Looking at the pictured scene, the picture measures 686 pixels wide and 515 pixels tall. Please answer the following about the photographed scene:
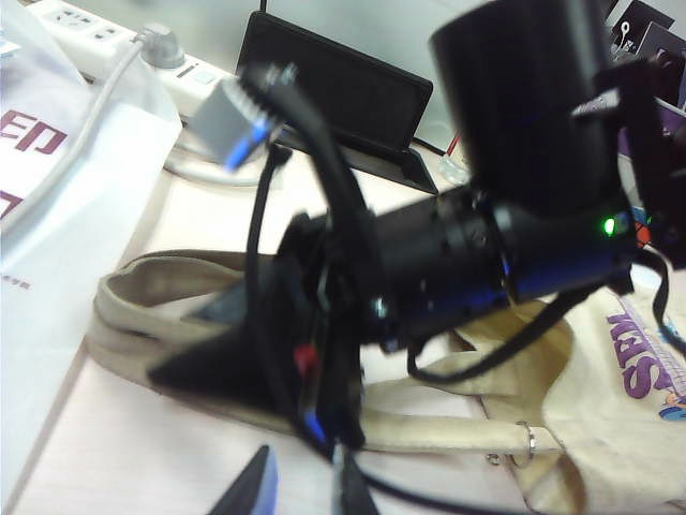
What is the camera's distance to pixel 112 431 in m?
0.21

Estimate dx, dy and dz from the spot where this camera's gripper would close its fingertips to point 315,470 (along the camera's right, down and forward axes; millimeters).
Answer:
(-9, 65, 142)

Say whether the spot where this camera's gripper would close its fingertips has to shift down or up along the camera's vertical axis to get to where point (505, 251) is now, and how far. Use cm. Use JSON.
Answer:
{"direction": "up", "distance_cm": 4.1}

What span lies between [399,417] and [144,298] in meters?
0.15

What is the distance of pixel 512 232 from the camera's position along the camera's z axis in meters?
0.18

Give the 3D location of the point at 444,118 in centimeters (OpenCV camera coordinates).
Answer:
(12.5, -19.1, 66.5)

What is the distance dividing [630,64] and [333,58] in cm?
44.9

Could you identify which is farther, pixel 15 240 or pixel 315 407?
pixel 15 240

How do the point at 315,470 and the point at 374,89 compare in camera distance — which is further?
the point at 374,89

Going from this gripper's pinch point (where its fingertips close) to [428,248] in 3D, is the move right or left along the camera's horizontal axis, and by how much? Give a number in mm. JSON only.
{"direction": "right", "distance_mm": 39}

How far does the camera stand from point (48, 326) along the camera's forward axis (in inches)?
8.90

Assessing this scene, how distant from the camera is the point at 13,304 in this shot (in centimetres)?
22.1

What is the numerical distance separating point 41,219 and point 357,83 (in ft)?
1.34

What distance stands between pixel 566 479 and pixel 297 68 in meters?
0.48

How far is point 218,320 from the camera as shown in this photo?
0.22 meters

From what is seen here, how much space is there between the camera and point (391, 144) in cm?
62.8

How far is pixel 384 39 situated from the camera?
1.935 feet

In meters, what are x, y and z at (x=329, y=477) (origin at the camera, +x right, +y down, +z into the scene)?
(-0.011, 0.106, 0.236)

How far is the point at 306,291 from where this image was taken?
0.21 m

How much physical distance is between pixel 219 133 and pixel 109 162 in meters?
0.18

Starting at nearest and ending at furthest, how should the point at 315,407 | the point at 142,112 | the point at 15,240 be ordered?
the point at 315,407, the point at 15,240, the point at 142,112

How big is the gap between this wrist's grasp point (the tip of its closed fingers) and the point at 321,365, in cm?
8.5

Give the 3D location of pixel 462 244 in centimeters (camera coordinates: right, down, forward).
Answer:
(4.3, -0.6, 19.1)

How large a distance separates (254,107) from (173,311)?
0.15m

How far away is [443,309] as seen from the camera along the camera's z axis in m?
0.20

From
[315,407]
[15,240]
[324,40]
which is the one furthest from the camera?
[324,40]

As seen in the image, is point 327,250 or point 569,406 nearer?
point 327,250
